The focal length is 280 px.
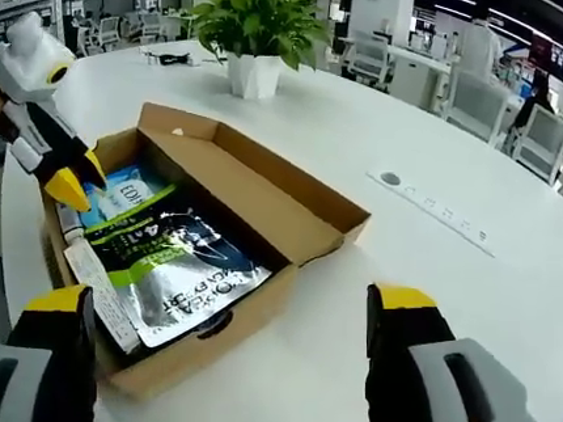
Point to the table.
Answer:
[490,304]

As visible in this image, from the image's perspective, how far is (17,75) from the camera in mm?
136

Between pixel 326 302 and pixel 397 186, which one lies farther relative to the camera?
pixel 397 186

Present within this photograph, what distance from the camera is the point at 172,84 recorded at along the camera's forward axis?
2.501 ft

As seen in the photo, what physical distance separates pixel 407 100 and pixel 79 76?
3065 millimetres

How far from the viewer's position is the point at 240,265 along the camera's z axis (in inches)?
9.11

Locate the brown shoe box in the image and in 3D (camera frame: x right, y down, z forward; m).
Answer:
(270, 188), at (-0.015, -0.032, 0.385)

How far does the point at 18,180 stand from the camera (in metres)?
0.331

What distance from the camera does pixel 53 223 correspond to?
218mm

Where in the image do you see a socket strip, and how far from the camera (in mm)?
[435, 210], 439 mm

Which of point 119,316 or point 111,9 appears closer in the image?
point 119,316

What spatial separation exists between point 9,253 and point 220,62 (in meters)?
1.059

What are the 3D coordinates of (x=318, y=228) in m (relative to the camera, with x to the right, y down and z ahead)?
(0.044, 0.021, 0.325)

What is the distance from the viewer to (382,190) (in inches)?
18.21

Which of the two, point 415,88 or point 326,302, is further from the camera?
point 415,88

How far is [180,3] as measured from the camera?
5137 mm

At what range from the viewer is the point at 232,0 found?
0.515m

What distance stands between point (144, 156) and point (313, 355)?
0.328m

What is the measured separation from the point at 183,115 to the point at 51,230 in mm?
274

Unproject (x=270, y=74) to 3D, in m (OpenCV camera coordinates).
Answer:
(-0.020, -0.365, 0.681)

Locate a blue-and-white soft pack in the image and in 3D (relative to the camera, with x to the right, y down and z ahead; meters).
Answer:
(119,197), at (-0.200, -0.012, 0.303)

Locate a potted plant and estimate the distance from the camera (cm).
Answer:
(255,29), 51.7 cm
